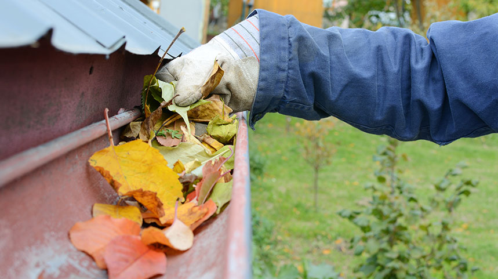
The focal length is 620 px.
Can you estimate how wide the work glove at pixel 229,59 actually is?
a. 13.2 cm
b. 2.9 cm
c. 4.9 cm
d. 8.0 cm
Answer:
a
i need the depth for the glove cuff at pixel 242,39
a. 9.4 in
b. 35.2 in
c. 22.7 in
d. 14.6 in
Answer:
b
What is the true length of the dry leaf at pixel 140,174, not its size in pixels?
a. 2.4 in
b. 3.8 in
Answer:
b
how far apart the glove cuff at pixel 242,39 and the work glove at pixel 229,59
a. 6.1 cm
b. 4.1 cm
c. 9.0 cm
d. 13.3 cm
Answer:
b
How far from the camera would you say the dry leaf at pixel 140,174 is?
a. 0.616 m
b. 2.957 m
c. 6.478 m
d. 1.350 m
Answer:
a
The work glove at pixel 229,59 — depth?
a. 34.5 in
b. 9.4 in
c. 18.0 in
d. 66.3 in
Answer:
a
